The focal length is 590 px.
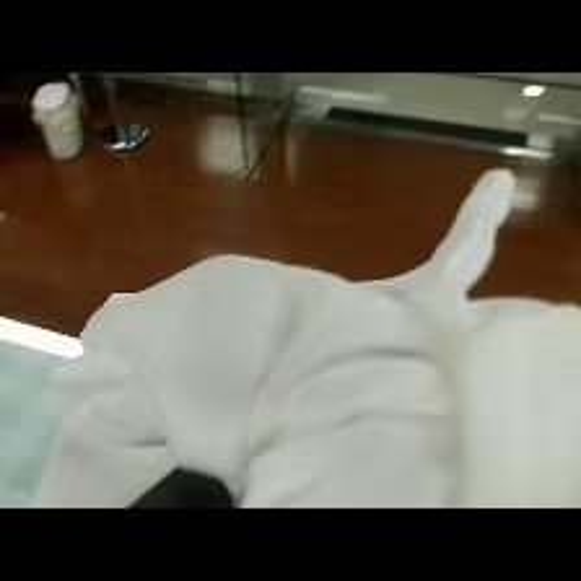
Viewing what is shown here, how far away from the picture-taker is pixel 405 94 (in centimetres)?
91.9

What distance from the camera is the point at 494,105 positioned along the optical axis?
886 mm
